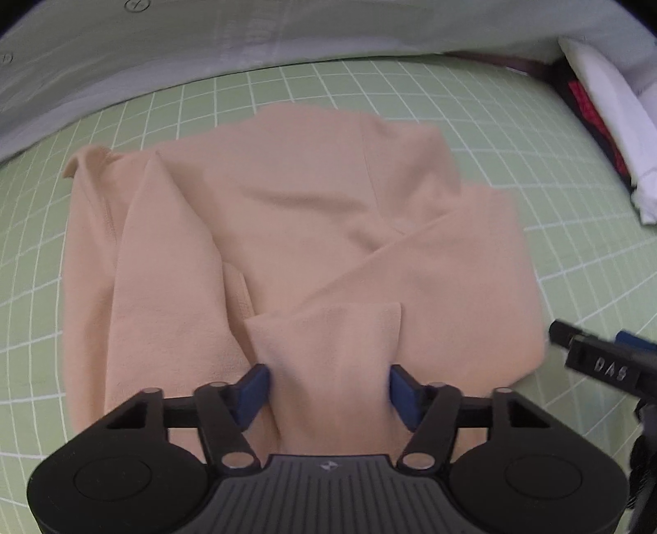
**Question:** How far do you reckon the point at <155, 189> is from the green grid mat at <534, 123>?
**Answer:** about 431 millimetres

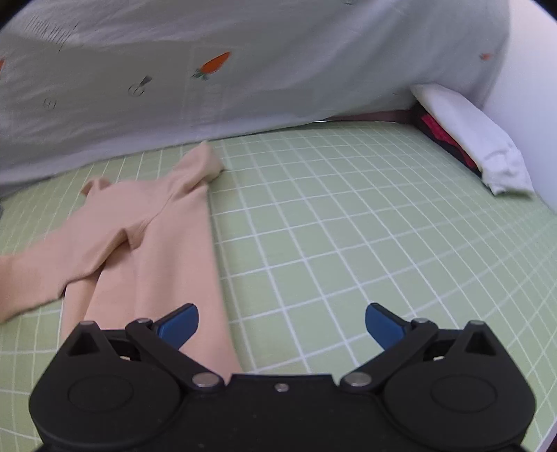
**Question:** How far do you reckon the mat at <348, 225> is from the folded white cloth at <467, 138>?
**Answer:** about 398 millimetres

